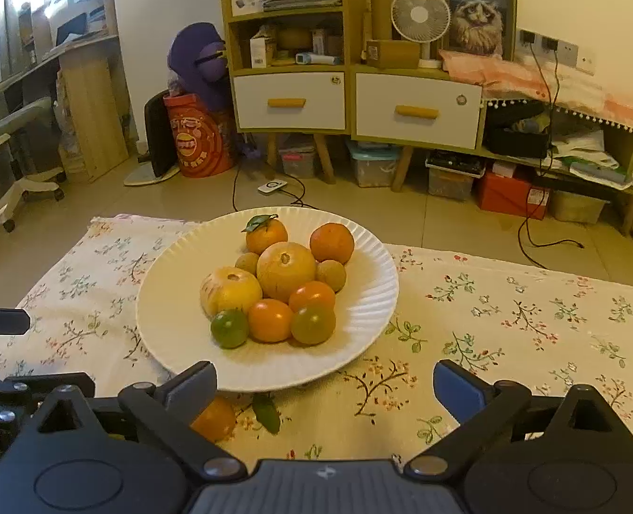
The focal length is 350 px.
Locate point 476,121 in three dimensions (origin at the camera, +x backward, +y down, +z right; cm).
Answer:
(-86.9, -39.0, 44.7)

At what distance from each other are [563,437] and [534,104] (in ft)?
3.314

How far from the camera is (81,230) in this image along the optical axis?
111.8cm

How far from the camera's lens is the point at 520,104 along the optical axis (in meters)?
0.783

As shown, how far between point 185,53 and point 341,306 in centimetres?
113.1

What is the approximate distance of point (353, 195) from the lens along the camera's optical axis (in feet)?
3.643

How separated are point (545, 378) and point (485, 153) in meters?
0.870

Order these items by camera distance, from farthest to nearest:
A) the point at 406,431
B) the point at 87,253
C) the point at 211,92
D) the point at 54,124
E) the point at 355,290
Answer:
the point at 54,124 > the point at 211,92 > the point at 87,253 > the point at 355,290 > the point at 406,431

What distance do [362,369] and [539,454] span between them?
19.5 centimetres

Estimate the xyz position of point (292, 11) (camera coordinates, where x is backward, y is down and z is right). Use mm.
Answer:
(-830, -712, -73)

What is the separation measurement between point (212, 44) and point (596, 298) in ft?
4.138

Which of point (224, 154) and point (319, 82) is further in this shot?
point (224, 154)

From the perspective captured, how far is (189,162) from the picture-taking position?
1.286 m

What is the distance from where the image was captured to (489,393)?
3.49 inches

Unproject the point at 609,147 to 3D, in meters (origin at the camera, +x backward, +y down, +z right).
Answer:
(-0.787, -0.375, 0.928)

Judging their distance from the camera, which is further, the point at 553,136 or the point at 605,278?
the point at 553,136

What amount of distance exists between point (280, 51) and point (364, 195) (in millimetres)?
559

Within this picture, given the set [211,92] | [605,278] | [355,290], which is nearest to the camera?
[355,290]

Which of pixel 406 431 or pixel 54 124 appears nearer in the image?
pixel 406 431

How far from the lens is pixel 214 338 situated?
241 millimetres

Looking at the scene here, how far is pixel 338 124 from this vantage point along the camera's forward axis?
101.2 cm

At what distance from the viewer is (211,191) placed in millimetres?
1203

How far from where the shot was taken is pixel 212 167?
1.303m
